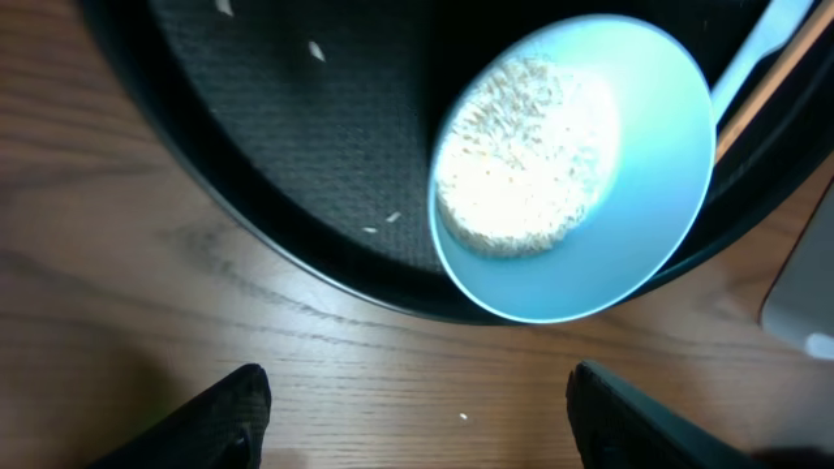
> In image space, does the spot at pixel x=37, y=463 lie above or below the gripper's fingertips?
Below.
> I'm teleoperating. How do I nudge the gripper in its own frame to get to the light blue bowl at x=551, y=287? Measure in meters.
right by 0.064 / down by 0.040 / forward by 0.101
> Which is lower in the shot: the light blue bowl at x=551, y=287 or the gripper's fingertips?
The gripper's fingertips.
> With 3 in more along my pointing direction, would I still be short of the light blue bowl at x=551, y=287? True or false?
True.
